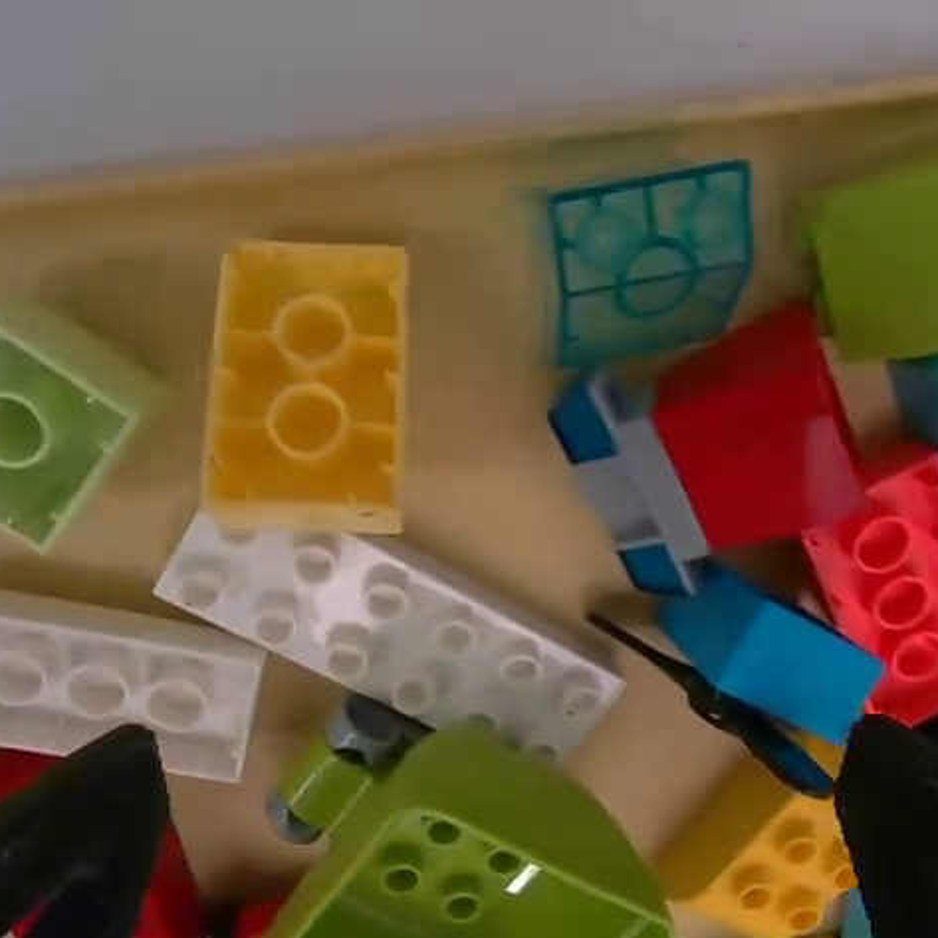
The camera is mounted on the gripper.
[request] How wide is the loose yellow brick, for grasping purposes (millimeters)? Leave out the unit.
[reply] 31
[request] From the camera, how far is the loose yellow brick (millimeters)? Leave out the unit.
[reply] 129
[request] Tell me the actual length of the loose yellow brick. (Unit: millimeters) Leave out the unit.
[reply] 50
